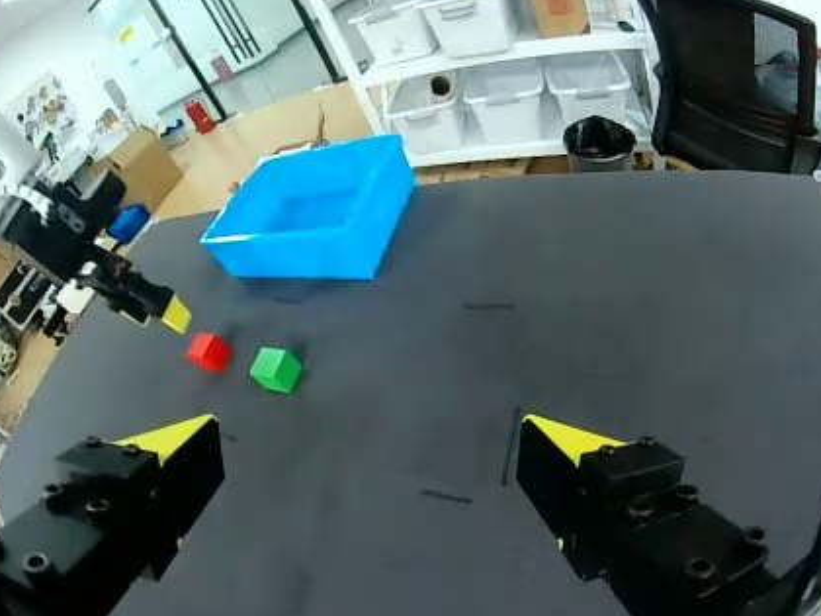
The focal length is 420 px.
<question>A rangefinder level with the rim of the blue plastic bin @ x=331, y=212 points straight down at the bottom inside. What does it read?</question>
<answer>About 7.0 cm</answer>
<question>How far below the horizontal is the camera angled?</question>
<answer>About 47°</answer>
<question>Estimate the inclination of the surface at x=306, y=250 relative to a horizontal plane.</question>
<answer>About 87°</answer>
